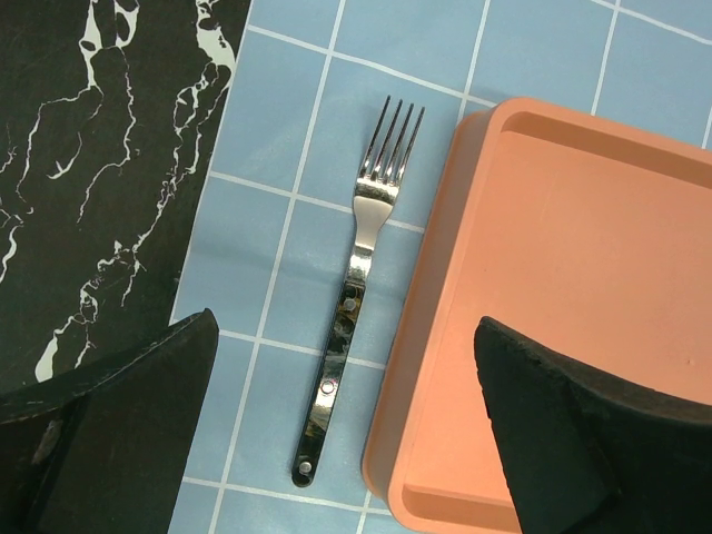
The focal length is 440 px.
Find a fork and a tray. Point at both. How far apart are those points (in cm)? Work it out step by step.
Fork: at (379, 178), depth ≈ 24.4 cm
Tray: at (570, 234), depth ≈ 24.8 cm
Gap across the image ≈ 11.3 cm
Depth gap = 24.8 − 24.4 = 0.4 cm
Total distance = √(gap across the image² + depth gap²) = √(11.3² + 0.4²) = 11.3 cm
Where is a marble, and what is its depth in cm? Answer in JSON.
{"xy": [115, 86], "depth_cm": 22.4}
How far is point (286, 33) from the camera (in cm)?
23.6
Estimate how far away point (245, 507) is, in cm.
23.8
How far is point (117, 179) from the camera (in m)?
0.225
